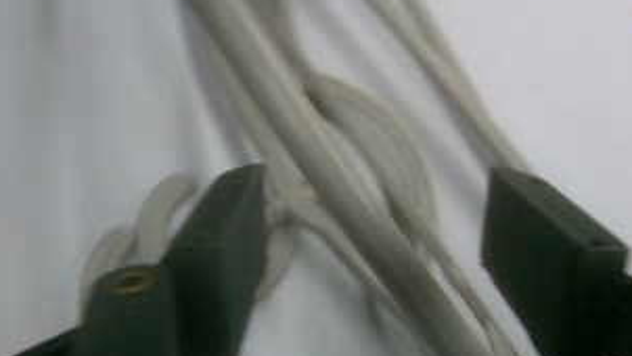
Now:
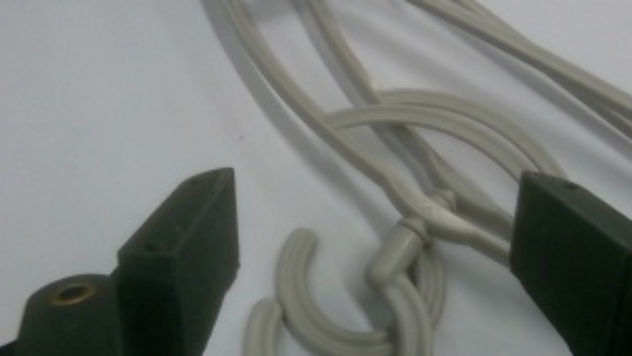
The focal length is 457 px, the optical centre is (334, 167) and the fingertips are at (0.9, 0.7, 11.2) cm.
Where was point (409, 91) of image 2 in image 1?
[333, 80]
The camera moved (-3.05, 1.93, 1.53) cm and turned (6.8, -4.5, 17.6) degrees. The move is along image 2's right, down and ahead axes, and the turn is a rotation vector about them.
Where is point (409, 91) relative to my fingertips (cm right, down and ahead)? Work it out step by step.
Match in image 1: (333, 80)
Lens distortion: small
Corrected for the turn = (333, 80) rotated by (-6.8, 4.5, -17.6) degrees = (350, 133)
Parallax in x = 350 - 409 = -59 px
Pixels from centre = 350 - 334 = 16 px
Depth = (focal length · move right - pixels from centre · move ahead) / parallax = (457 · (-3.05) - 16 · 1.53) / (-59) = (-1393.85 - 24.48) / (-59) = -1418.33 / (-59) = 24.0 cm
Right of the camera = (x - centre x) · depth / focal length = (409 - 334) · 24.0 / 457 = 3.9 cm
Down from the camera = (y - centre y) · depth / focal length = (91 - 167) · 24.0 / 457 = -4.0 cm
From the fingertips = (right, down, depth) - fingertips = (3.9, -4.0, 24.0) - (0.9, 0.7, 11.2) = (3.0, -4.7, 12.8) cm
Is that point where the fingertips would close? no
